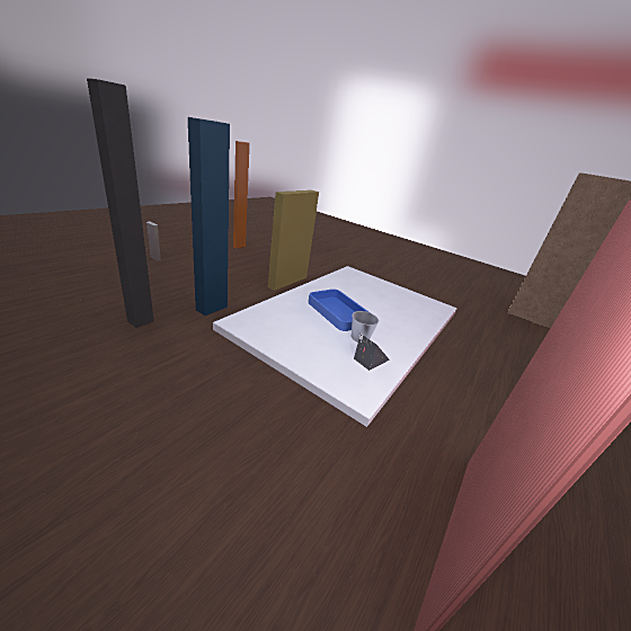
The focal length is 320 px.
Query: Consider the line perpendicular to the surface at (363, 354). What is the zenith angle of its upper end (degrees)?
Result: 90 deg
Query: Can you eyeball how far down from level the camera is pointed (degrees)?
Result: 29 deg
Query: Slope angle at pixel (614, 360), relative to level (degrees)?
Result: 90 deg
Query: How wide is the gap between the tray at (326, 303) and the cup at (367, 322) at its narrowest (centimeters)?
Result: 1.2 centimetres
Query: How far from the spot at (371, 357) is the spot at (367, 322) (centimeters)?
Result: 18.9 centimetres
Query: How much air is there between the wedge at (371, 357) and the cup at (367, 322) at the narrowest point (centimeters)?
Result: 3.6 centimetres
